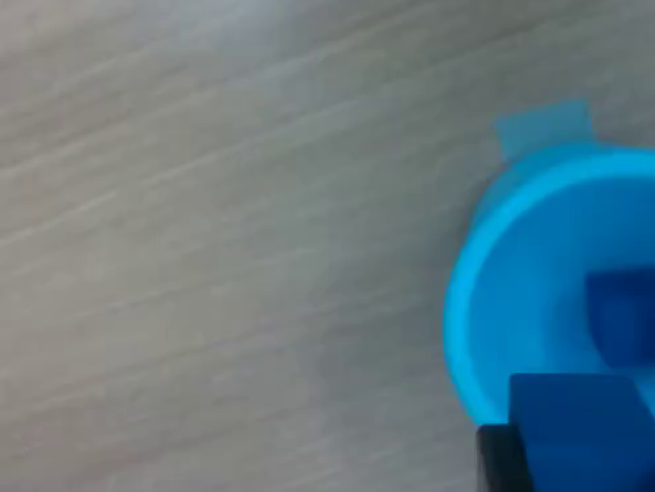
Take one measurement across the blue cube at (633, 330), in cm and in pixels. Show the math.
Actual size: about 3.5 cm
Edges: (628, 270), (637, 365)
Size in the image = sqrt((637 - 628)^2 + (365 - 270)^2) = 95 px
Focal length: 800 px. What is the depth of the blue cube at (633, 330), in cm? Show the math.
Distance from the camera = focal length * actual size / size in the image = 800 * 3.5 / 95 = 29.5 cm
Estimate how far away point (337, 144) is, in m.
0.29
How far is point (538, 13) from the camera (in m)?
0.28
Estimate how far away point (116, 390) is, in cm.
31.9
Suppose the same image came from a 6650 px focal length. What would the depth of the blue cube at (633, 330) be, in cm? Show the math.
Distance from the camera = focal length * actual size / size in the image = 6650 * 3.5 / 95 = 245.0 cm
